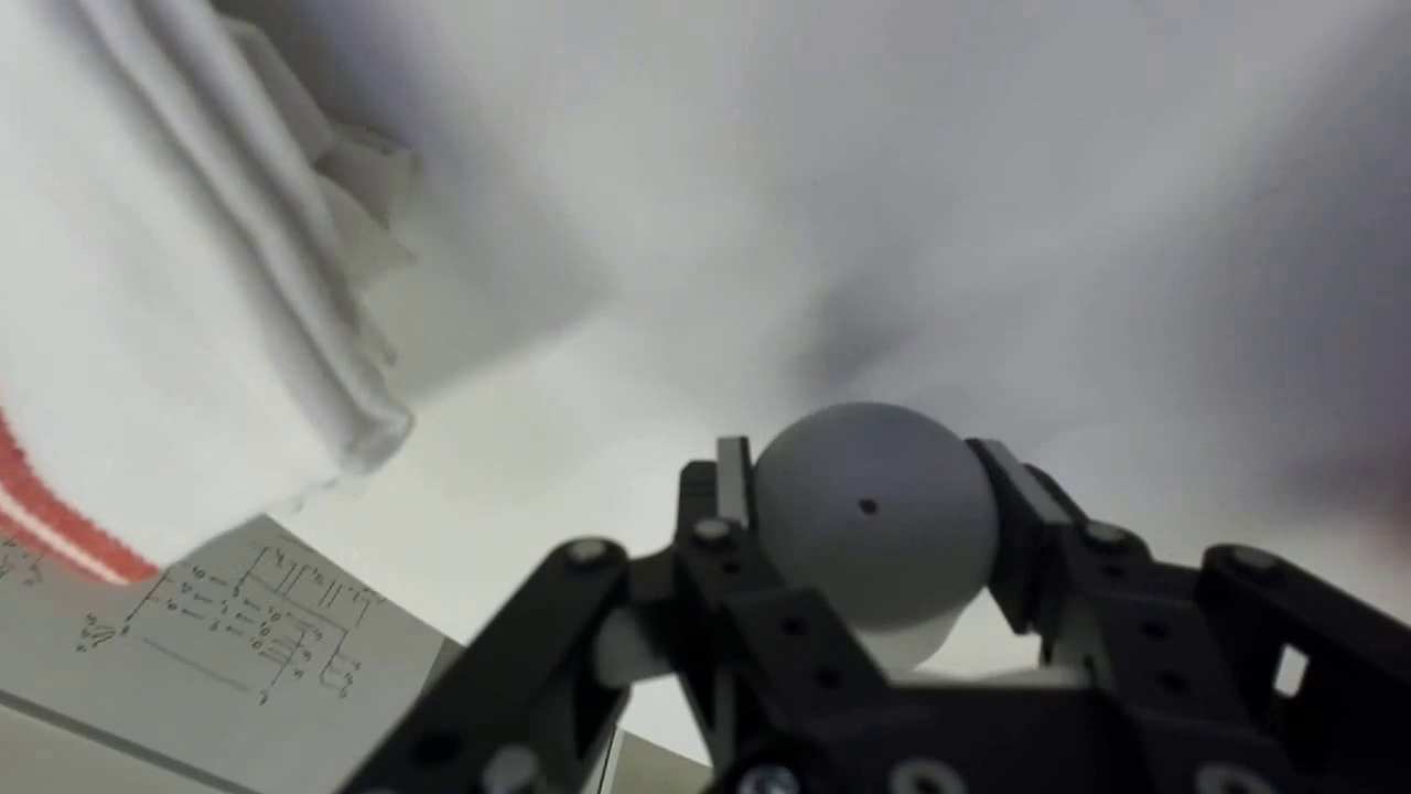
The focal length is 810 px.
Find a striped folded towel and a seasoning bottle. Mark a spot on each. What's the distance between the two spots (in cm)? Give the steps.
Striped folded towel: pixel (165, 310), depth ≈ 13.5 cm
Seasoning bottle: pixel (876, 525), depth ≈ 15.4 cm
Difference in the image plane ≈ 12.8 cm
Depth difference = 15.4 - 13.5 = 1.9 cm
Total distance = √(difference in the image plane² + depth difference²) = √(12.8² + 1.9²) = 12.9 cm
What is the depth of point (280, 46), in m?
0.154
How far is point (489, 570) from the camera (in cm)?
28.8
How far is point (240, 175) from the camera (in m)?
0.124
